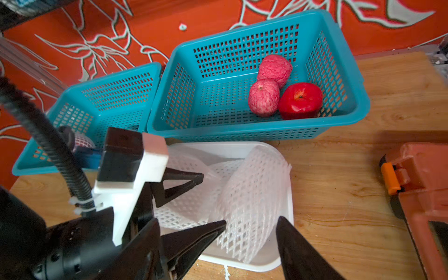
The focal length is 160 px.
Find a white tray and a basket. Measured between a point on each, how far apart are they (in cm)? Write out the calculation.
White tray: pixel (212, 153), depth: about 30.1 cm
Basket: pixel (199, 108), depth: about 42.7 cm
Offset in the image plane: about 10.9 cm
Depth offset = 42.7 - 30.1 = 12.6 cm
Straight-line distance = sqrt(offset in the image plane^2 + depth offset^2) = sqrt(10.9^2 + 12.6^2) = 16.7 cm
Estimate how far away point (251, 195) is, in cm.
21.4
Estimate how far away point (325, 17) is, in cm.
29.8
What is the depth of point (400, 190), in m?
0.21
